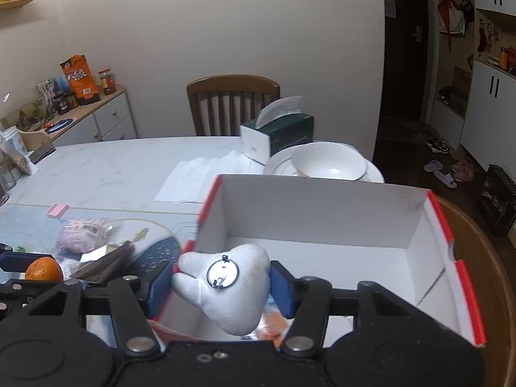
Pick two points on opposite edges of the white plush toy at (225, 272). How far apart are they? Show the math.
Physical size ≈ 3.9 cm
Opposite edges: (208, 317), (235, 247)
Size in the image = √((235 - 208)² + (317 - 247)²) = 75 px
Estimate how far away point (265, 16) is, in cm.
94.6
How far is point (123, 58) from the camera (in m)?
1.174
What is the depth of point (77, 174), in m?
0.627
